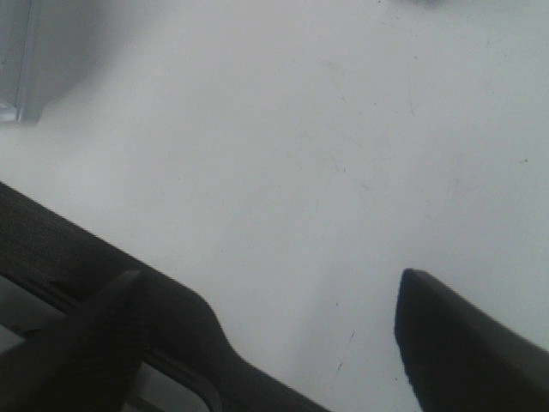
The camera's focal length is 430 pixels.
In this image, the depth of point (520, 190) is roughly 35.1 cm.
Along the camera's viewing axis, point (282, 178) is 35.4 cm out.
Point (407, 312) lies at roughly 11.4 cm from the camera.
The distance between the camera and point (191, 93) comes out to 37.3 cm.
Relative to the camera, point (487, 124) sits at a depth of 36.6 cm.
Point (129, 41) is at a depth of 38.6 cm.
In camera coordinates, point (380, 141) has a depth of 36.2 cm.
The segment joining point (282, 178) and point (407, 312) has a length of 24.6 cm.
